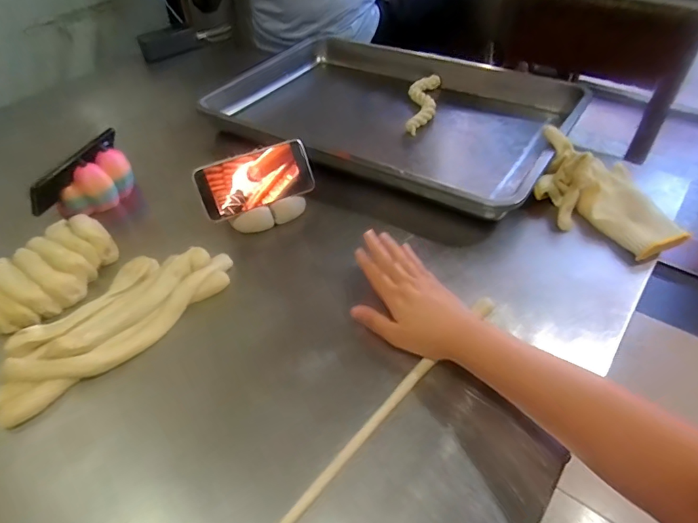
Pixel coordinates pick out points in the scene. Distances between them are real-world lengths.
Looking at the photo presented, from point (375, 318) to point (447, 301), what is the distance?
76mm

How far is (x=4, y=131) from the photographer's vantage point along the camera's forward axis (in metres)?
1.063

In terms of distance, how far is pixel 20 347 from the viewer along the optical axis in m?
0.489

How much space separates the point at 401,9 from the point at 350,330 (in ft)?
3.953

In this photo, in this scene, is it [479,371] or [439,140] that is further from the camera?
[439,140]

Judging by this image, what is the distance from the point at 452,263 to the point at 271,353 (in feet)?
0.899

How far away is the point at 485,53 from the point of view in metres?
1.616

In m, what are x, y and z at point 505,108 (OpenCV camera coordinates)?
(0.285, -0.280, 0.857)

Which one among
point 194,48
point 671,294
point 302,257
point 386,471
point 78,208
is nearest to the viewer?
point 386,471

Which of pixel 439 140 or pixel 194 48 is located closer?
pixel 439 140

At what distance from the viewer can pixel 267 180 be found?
0.646 m

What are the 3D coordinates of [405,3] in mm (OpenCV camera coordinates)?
(164, -751, 1364)

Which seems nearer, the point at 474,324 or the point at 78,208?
the point at 474,324

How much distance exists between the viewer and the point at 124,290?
54.5 centimetres

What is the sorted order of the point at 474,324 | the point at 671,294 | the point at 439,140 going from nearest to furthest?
the point at 474,324 < the point at 439,140 < the point at 671,294

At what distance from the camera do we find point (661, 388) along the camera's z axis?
130.0cm

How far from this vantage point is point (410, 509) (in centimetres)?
38.2

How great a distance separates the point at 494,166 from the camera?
0.711 m

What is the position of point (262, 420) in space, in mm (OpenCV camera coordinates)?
(-81, 149, 439)

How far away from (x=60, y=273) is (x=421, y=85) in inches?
27.07

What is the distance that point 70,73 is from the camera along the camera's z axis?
1.477 metres

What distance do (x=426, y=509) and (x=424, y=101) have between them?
0.692 m

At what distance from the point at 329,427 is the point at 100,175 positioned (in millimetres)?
492
